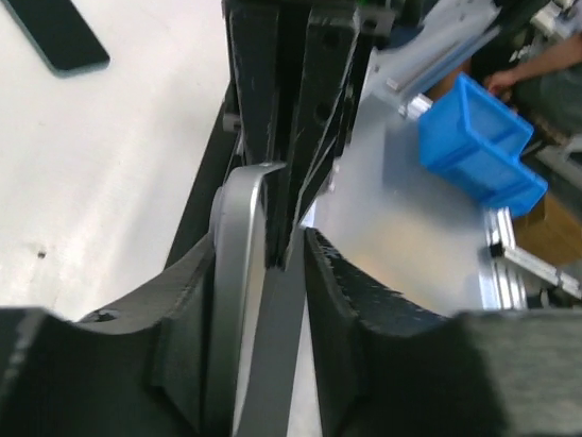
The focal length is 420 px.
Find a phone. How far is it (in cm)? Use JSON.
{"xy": [48, 19], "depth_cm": 47.5}
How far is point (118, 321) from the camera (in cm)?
6.9
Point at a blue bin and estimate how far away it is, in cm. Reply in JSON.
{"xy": [480, 145], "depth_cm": 67.4}
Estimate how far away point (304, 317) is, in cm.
47.2
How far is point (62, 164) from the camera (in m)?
0.41
